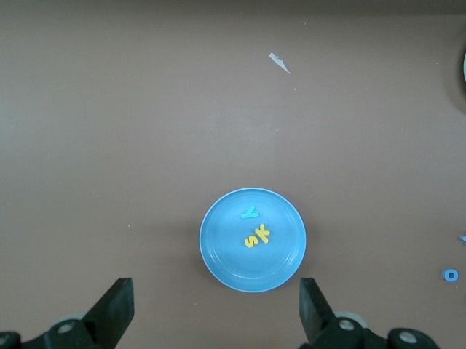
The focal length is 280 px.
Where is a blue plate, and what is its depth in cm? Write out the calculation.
Position in the image: (253, 232)
Edge pixels: (199, 239), (305, 239)
Apparent span = 305 - 199 = 106 px
Actual span ≈ 19.6 cm
Depth = focal length · actual span / apparent span = 280 · 19.6 / 106 = 51.8 cm
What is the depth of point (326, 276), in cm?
54.5
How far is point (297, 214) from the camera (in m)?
0.515
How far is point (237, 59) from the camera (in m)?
0.532
